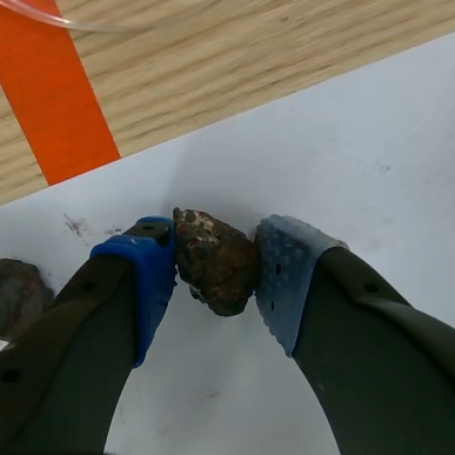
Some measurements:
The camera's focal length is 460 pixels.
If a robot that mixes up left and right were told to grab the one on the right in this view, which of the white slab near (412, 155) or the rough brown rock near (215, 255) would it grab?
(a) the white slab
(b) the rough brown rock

b

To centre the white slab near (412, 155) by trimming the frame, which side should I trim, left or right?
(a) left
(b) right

a

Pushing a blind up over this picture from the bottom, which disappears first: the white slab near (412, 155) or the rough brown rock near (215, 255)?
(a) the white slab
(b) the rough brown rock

b

